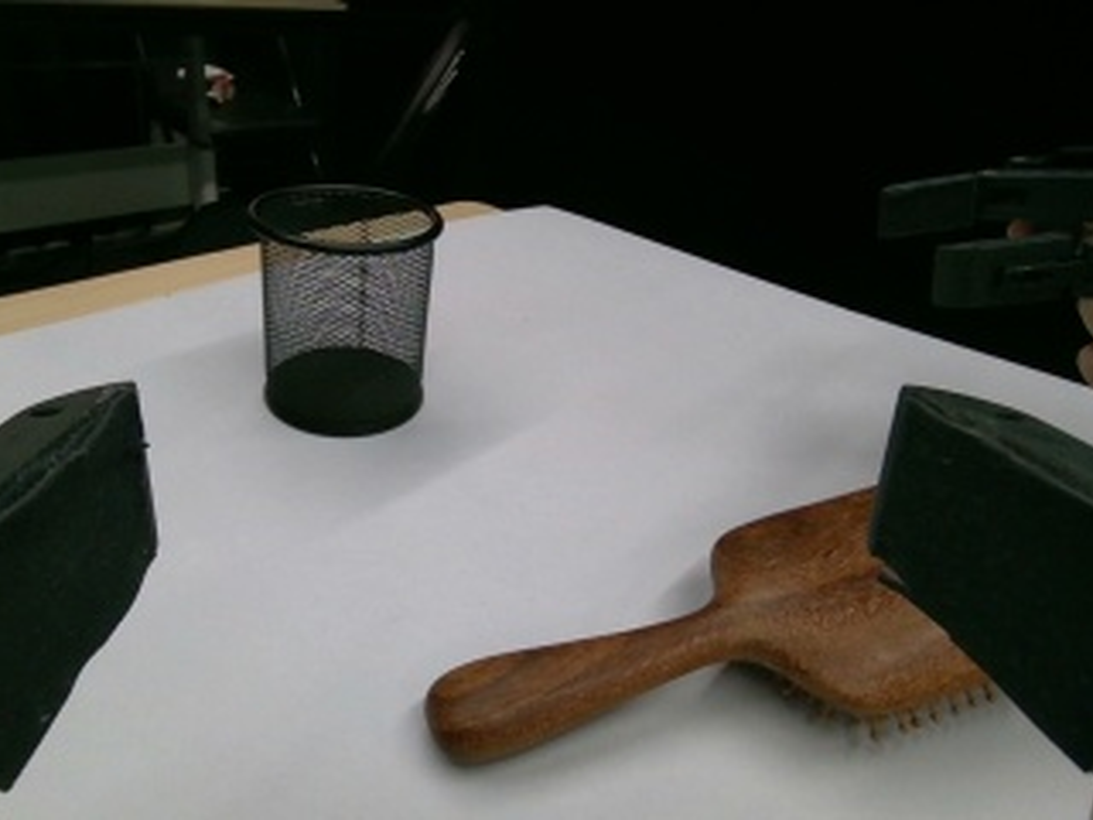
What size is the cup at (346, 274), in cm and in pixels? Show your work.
Physical span: about 12.5 cm
Opposite edges: (346, 186), (346, 435)
Span in the image = 435 - 186 = 249 px
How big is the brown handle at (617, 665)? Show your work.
Physical span: about 10.5 cm
Opposite edges: (430, 728), (741, 625)
Span in the image = sqrt((741 - 430)^2 + (728 - 625)^2) = 328 px
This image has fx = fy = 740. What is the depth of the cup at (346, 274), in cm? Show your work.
Distance = focal length * physical span / span in the image = 740 * 12.5 / 249 = 37.1 cm
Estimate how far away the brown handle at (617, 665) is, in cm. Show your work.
Distance = focal length * physical span / span in the image = 740 * 10.5 / 328 = 23.7 cm
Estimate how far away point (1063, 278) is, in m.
0.262
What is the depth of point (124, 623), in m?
0.255
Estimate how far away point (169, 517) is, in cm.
30.1
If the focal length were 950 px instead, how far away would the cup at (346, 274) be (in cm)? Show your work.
Distance = focal length * physical span / span in the image = 950 * 12.5 / 249 = 47.7 cm
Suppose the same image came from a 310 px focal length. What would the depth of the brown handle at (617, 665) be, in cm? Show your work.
Distance = focal length * physical span / span in the image = 310 * 10.5 / 328 = 9.9 cm
